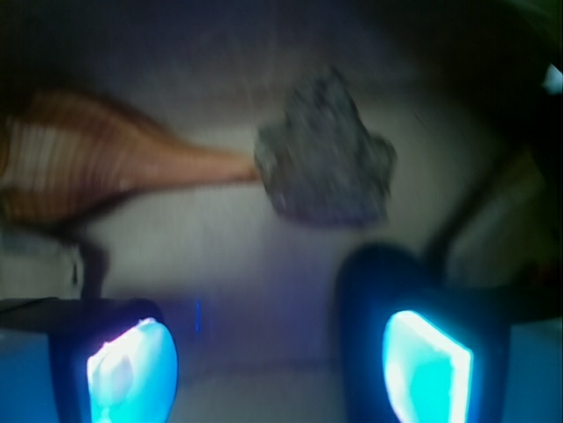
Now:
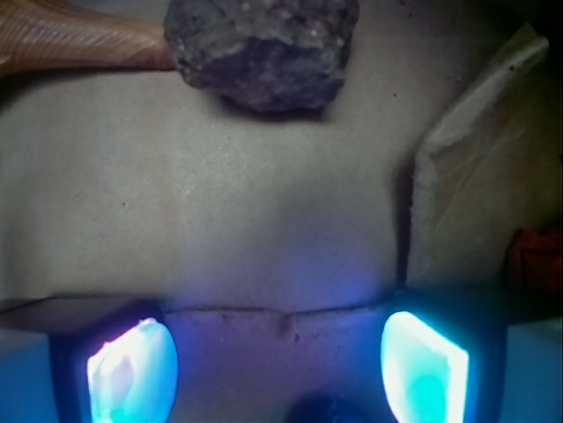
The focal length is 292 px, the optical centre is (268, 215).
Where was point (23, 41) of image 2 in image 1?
[143, 168]
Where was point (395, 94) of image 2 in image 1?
[419, 198]
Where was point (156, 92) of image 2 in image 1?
[242, 203]
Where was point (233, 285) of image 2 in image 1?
[301, 345]
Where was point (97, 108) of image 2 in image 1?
[197, 215]
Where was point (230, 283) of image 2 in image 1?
[299, 343]
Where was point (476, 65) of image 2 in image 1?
[482, 169]
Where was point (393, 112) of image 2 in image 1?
[418, 211]
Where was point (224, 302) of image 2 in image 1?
[294, 358]
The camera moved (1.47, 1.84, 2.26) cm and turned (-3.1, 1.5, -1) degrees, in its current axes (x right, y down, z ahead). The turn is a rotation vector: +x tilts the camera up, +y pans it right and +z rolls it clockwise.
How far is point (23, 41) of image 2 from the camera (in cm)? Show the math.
In image 1: (143, 168)
Lens distortion: too large to triangulate
Depth ≈ 5.1 cm
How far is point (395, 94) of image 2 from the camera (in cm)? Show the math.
In image 1: (419, 198)
Lens distortion: small
Corrected for the turn = (419, 198) rotated by (3.1, -1.5, 1) degrees = (410, 185)
Parallax in y = 185 - 94 = 91 px
Pixels from centre = 185 - 215 = -30 px
Depth = (focal length · move down - pixels from centre · move ahead) / parallax = (292 · 1.84 - (-30) · 2.26) / 91 = (537.28 - (-67.8)) / 91 = 605.08 / 91 = 6.6 cm
